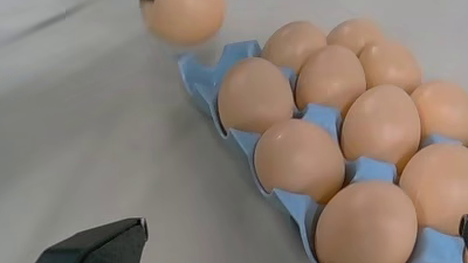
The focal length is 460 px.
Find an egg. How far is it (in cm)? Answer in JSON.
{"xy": [366, 227], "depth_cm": 18.5}
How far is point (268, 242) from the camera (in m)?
0.222
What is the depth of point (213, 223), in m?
0.226
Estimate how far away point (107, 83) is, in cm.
29.8
